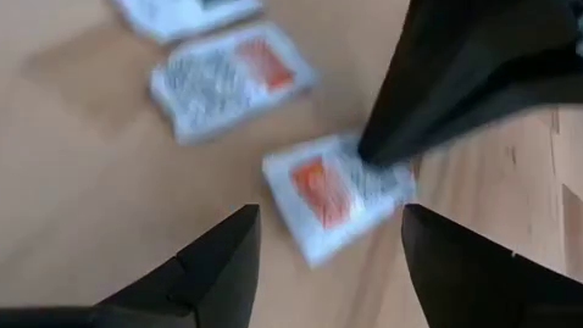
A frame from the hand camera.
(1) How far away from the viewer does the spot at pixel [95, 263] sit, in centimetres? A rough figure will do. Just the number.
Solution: 9
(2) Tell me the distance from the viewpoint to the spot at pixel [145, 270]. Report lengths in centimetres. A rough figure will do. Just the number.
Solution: 10
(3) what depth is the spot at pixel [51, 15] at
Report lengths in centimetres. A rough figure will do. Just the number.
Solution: 11
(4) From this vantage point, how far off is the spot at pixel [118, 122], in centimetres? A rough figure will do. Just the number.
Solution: 11
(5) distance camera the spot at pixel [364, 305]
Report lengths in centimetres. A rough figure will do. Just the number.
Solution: 12
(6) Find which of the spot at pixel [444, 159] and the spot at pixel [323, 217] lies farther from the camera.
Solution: spot at pixel [444, 159]
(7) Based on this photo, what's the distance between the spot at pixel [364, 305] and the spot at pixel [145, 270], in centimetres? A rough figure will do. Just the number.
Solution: 6
